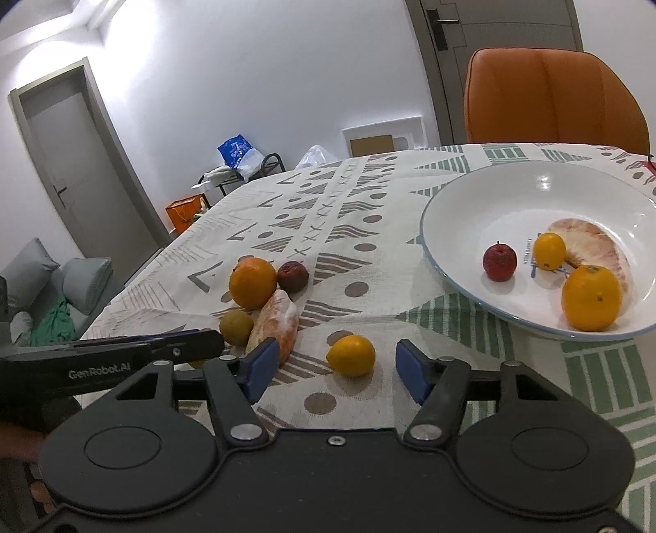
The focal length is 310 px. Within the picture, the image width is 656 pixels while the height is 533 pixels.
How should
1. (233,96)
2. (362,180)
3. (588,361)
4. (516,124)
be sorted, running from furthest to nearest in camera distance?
(233,96)
(516,124)
(362,180)
(588,361)

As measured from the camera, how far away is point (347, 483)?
0.043 m

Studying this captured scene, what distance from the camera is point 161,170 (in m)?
2.248

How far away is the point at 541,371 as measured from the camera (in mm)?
131

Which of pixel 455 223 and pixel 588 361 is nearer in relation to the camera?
pixel 588 361

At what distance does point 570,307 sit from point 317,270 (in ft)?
0.635

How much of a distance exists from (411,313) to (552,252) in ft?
0.346

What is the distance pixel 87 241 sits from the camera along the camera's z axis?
6.068 feet

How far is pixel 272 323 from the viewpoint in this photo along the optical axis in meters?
0.200

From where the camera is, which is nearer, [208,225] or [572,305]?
[572,305]

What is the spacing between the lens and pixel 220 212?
0.482 meters

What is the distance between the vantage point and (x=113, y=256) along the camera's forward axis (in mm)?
2096

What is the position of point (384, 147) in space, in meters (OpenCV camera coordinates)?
(0.261, -0.680, 1.586)

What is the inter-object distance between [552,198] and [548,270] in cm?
9.1

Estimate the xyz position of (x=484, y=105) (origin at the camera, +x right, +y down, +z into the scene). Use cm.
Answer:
(29.1, -32.8, 49.2)

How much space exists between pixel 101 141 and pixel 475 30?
2851 mm

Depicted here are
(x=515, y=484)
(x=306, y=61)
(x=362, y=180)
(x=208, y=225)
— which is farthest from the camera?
(x=306, y=61)

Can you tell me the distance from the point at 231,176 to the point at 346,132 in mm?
833

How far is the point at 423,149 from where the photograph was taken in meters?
0.432

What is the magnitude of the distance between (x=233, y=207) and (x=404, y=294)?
36.8cm

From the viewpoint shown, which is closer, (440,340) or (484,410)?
(484,410)

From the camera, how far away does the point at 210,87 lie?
1.654 meters

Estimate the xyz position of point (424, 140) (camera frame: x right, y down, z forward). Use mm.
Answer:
(469, -704, 1503)
